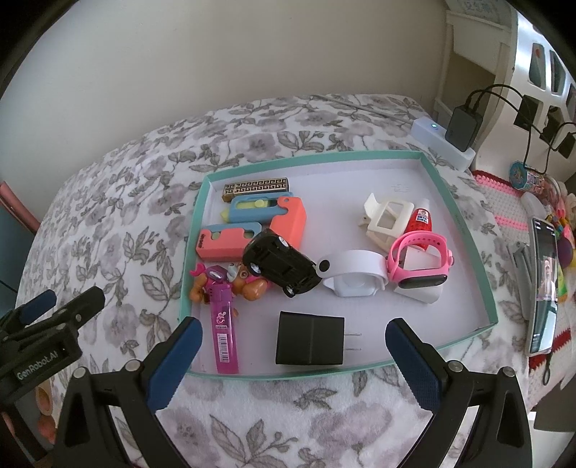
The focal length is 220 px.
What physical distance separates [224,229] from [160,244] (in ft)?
0.356

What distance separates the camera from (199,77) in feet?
1.220

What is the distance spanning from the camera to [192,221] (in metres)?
0.225

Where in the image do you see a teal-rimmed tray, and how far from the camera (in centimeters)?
(464, 230), 18.5 centimeters

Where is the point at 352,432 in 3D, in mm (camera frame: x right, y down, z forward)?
(51, 152, 139)

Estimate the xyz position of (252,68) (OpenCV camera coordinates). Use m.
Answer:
(-0.090, -0.423, 0.369)

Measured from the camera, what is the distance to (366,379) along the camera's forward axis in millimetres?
161

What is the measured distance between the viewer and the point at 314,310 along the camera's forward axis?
19.4 cm

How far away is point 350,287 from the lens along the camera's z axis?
0.612ft

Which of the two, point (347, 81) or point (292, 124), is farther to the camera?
point (347, 81)

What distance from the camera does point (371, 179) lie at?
257mm

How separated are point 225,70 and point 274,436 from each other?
64.0 cm

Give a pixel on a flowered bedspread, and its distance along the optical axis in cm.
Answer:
(107,230), 29.3 cm

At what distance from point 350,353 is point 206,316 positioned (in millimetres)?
140

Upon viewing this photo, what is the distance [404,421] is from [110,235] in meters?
0.472

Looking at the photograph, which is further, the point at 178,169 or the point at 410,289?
the point at 178,169

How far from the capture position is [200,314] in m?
0.204

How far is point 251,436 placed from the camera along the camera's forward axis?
0.476ft
